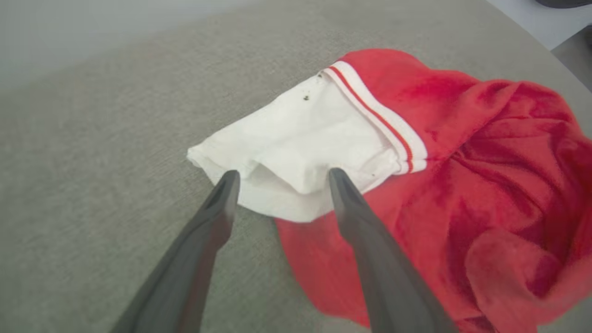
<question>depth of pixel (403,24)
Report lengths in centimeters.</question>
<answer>29.2 cm.</answer>
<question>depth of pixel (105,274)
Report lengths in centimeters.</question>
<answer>13.2 cm.</answer>
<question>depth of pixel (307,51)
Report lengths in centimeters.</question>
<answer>24.5 cm.</answer>
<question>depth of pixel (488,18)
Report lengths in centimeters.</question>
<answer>35.0 cm.</answer>
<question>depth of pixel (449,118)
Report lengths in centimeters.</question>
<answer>14.5 cm.</answer>
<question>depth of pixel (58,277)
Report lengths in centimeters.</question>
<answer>12.7 cm.</answer>
